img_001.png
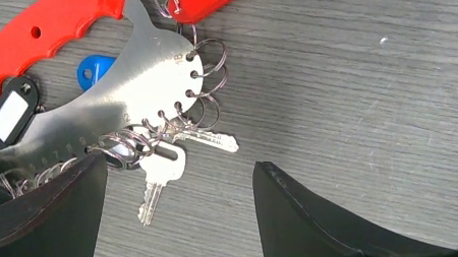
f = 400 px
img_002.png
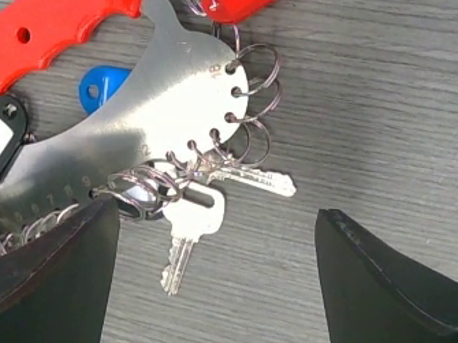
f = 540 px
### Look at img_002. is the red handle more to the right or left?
Left.

